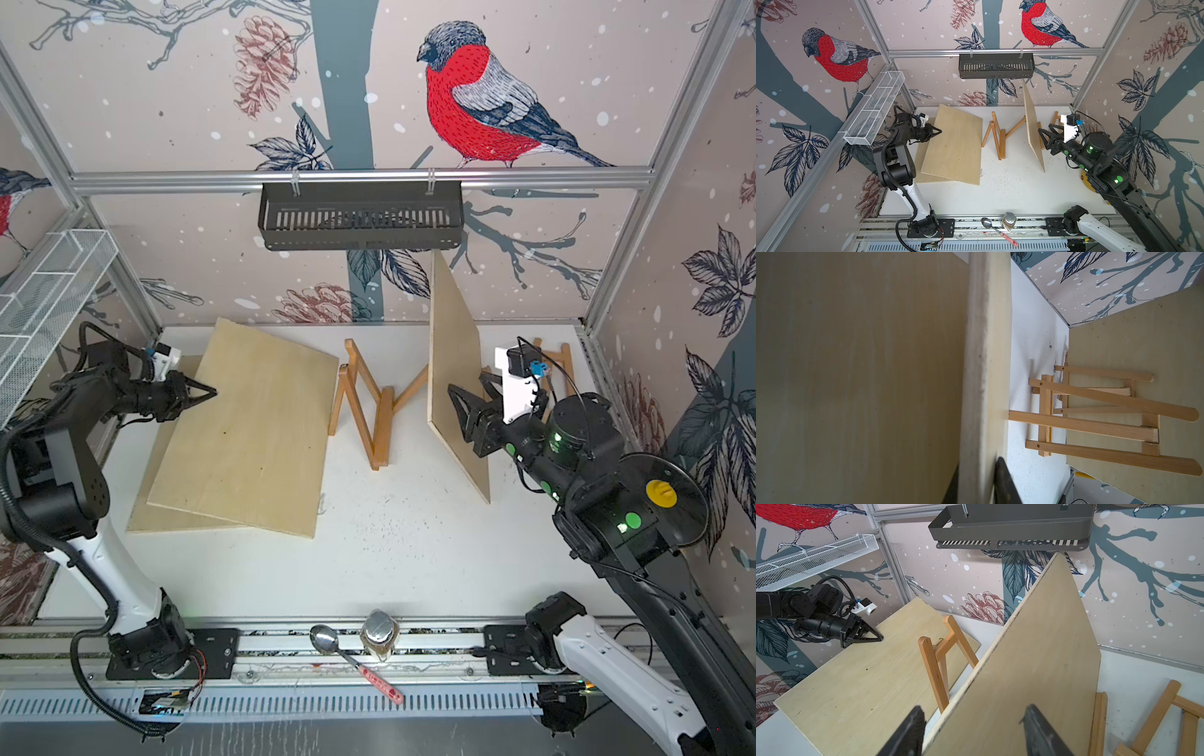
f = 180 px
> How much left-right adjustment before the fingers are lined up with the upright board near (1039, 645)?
0.096 m to the right
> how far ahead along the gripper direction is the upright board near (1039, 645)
0.163 m
